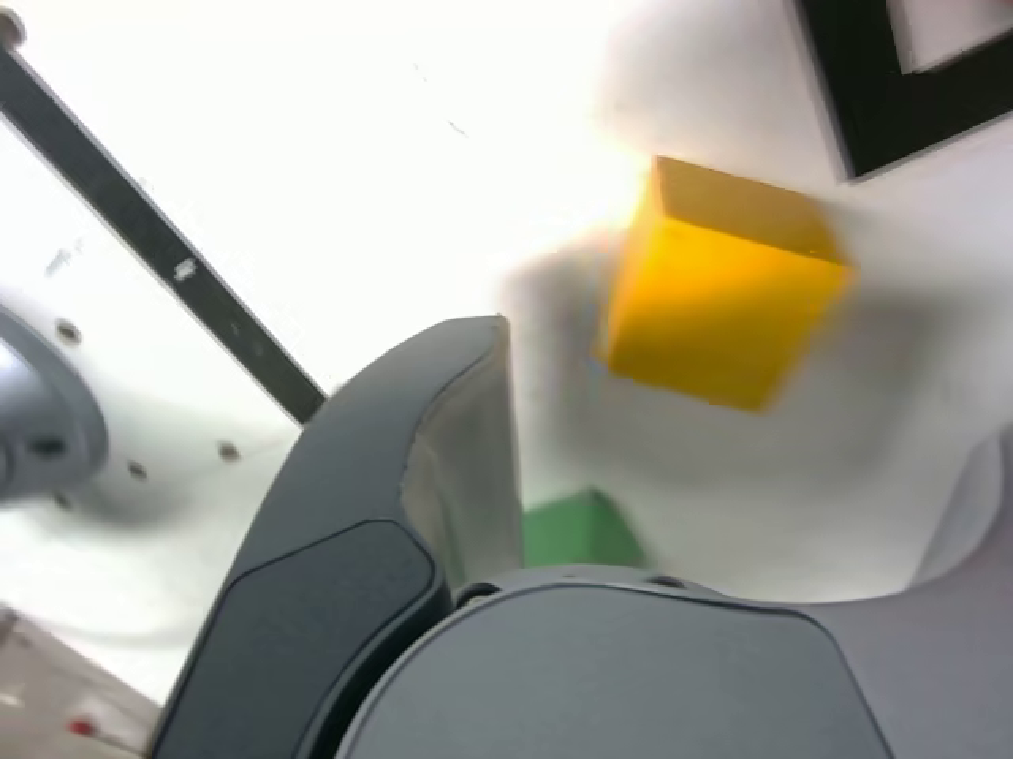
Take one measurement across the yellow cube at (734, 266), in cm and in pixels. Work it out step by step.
True span ≈ 5.5 cm
Edges: (697, 397), (759, 182)
Span in pixels = √((759 − 697)² + (397 − 182)²) = 224 px
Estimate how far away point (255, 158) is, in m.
0.169
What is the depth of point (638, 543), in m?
0.237
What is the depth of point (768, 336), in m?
0.132
